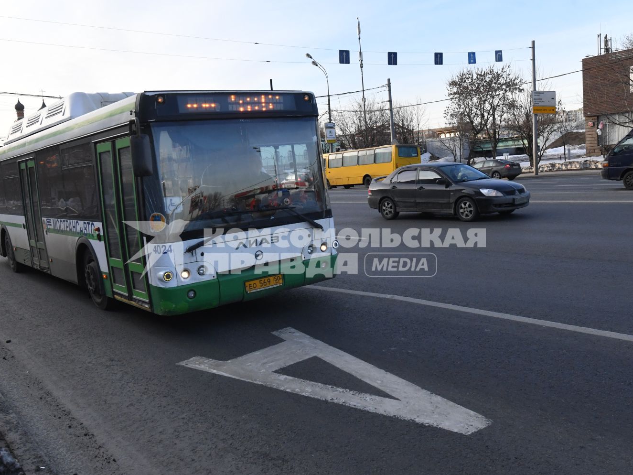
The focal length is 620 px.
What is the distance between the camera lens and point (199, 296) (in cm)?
661

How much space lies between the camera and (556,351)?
5517 millimetres

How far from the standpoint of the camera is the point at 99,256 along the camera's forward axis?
7926mm

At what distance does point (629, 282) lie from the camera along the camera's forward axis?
807 centimetres

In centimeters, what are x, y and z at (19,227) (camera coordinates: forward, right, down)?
(1144, -554, -18)

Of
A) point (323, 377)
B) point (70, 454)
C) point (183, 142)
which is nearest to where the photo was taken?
point (70, 454)

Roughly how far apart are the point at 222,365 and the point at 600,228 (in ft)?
32.9

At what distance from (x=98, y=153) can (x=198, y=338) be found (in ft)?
8.51

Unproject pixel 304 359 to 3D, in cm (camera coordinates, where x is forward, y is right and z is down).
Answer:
(584, -12, 116)

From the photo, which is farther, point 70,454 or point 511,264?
point 511,264

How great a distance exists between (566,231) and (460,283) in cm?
523

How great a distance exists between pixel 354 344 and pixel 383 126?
206ft

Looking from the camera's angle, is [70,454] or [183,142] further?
[183,142]

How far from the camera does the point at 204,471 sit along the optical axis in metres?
3.85

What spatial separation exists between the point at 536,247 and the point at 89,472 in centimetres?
931

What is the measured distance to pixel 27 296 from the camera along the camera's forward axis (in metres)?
10.1

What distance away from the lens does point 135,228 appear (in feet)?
22.0

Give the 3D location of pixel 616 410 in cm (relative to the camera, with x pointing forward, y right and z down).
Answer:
(425, 205, 118)

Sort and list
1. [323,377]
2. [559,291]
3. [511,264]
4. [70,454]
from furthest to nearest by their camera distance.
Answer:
[511,264] > [559,291] > [323,377] > [70,454]

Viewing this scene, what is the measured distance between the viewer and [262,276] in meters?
7.05

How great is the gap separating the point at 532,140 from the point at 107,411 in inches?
1841

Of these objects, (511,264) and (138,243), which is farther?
(511,264)

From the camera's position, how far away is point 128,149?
6725 mm
